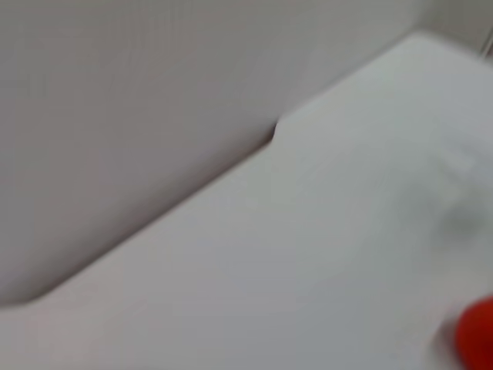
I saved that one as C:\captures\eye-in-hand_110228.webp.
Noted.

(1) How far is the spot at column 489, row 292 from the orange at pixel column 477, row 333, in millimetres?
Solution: approx. 58 millimetres
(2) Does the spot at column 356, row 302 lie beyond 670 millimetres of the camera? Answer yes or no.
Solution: no
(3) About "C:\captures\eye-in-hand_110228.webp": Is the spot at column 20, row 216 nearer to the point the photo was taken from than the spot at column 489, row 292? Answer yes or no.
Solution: yes
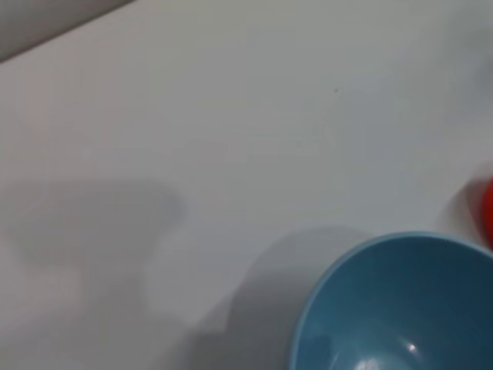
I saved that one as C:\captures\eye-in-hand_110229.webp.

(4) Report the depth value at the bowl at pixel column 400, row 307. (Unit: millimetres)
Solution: approx. 238 millimetres
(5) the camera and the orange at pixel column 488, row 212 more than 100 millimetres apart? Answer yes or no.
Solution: yes
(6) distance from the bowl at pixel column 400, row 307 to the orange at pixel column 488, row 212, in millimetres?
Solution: approx. 117 millimetres
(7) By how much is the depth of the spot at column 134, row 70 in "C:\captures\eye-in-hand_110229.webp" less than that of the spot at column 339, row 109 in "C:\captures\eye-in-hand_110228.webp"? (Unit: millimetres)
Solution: 318 millimetres
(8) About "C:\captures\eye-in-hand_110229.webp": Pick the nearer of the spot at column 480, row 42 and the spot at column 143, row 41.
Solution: the spot at column 143, row 41
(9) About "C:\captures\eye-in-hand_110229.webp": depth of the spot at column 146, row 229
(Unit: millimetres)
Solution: approx. 270 millimetres
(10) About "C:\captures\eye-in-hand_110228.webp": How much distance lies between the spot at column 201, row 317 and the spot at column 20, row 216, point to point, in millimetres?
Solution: approx. 166 millimetres
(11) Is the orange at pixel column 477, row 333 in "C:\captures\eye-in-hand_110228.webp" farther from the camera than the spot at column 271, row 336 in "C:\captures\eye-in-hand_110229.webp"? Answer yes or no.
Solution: yes
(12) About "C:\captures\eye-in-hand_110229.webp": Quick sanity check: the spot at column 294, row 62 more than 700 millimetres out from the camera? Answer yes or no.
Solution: no
